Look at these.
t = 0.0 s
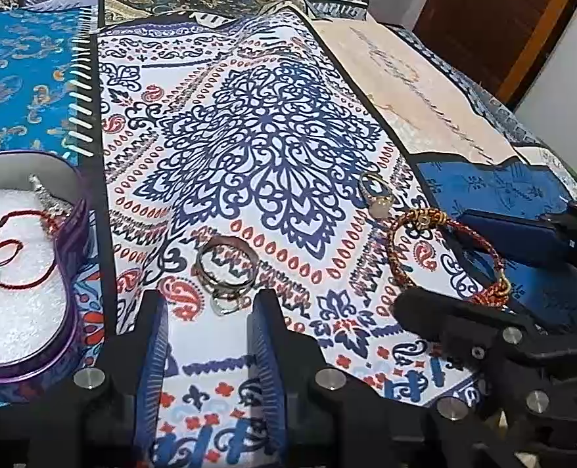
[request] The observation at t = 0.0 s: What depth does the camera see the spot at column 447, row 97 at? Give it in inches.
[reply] 13.4 inches
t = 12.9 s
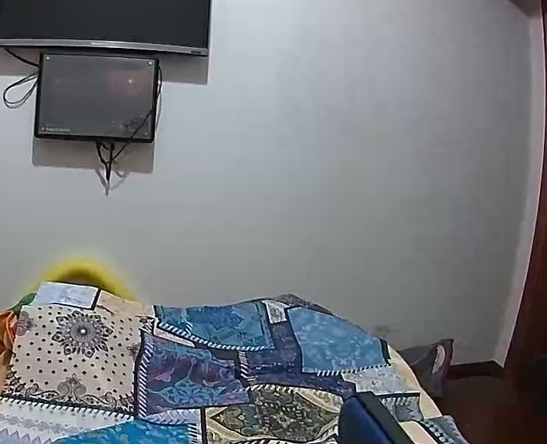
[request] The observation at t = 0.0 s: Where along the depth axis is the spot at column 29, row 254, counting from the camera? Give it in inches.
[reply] 5.1 inches
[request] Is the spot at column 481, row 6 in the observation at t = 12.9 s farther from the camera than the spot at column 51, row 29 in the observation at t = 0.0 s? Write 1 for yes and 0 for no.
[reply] 1
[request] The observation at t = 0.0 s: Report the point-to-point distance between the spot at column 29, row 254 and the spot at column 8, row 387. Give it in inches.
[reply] 2.1 inches
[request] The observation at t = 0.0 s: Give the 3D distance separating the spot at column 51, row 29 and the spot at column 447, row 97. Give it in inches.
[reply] 14.3 inches
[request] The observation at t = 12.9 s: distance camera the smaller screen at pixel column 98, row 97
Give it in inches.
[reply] 56.4 inches
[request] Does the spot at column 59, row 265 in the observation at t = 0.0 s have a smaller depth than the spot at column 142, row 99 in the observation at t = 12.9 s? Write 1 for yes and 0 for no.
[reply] 1
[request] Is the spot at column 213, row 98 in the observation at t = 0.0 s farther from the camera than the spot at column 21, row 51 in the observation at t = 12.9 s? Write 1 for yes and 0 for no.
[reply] 0
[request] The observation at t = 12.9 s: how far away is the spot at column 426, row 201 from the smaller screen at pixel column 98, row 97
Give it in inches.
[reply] 54.4 inches
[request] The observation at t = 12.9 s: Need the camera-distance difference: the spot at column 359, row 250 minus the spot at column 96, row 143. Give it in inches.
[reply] 15.8 inches
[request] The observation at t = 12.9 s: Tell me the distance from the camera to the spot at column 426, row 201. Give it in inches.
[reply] 78.7 inches
